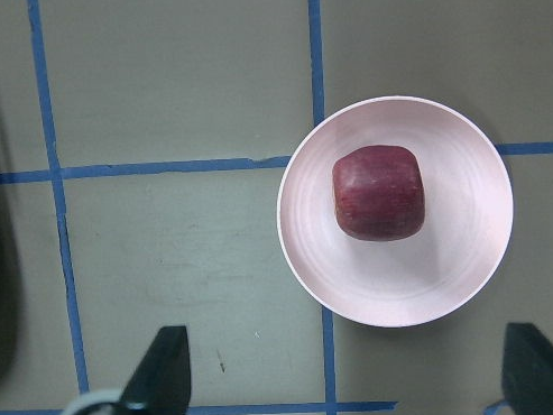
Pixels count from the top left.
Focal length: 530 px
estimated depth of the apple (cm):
37.7
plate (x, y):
(x=457, y=269)
